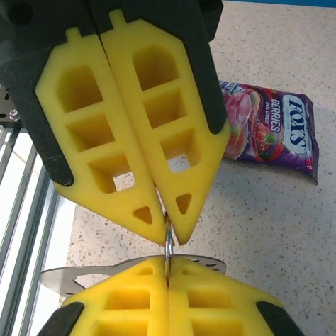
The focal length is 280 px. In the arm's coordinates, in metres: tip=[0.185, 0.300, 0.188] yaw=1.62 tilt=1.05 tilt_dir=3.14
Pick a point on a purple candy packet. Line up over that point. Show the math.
Purple candy packet: at (270, 126)
Spot straight below the gripper: (168, 271)
Gap right in the image ≈ 0.135 m
Gap up in the image ≈ 0.200 m
Image right, in the arm's axes = (cos(yaw), sin(yaw)) = (cos(1.62), sin(1.62)) = (-0.049, 0.999)
Image up, in the arm's axes = (-sin(yaw), cos(yaw)) = (-0.999, -0.049)
Move = gap right × image right + gap up × image up = 0.135 × (-0.049, 0.999) + 0.200 × (-0.999, -0.049) = (-0.206, 0.125) m
New position = tip + move = (0.185, 0.300) + (-0.206, 0.125) = (-0.021, 0.425) m
Distance to move = √((-0.206)² + 0.125²) = 0.241 m
Lined up before moving (within 0.02 m)? 0.241 ≥ 0.02, so no
